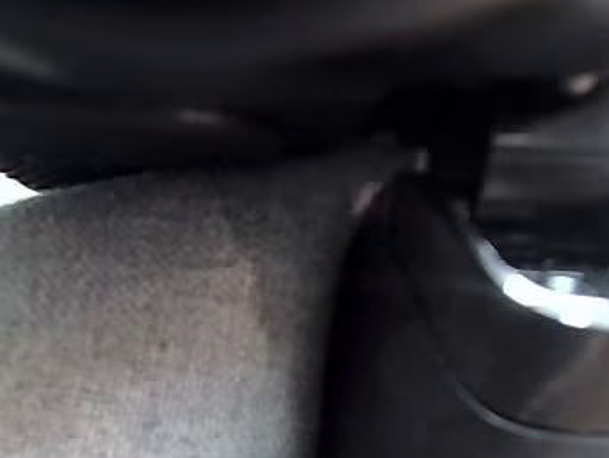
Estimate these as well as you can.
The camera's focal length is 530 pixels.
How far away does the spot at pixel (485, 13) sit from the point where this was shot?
4.9 cm
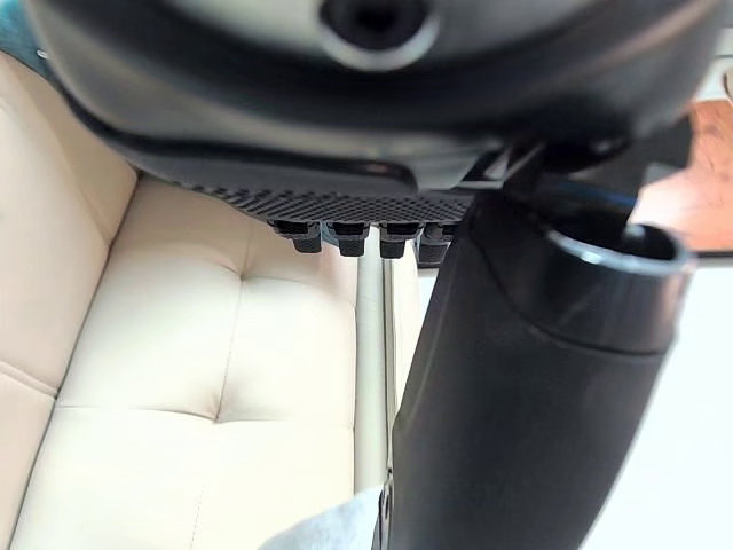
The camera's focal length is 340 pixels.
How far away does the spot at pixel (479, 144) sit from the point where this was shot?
5.1 cm
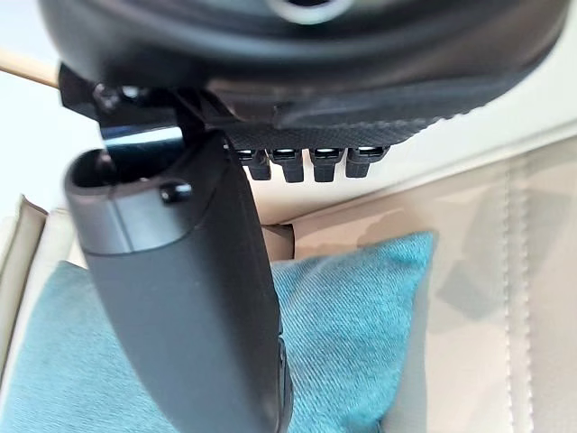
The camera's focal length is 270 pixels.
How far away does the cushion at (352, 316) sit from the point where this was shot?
15.7 cm
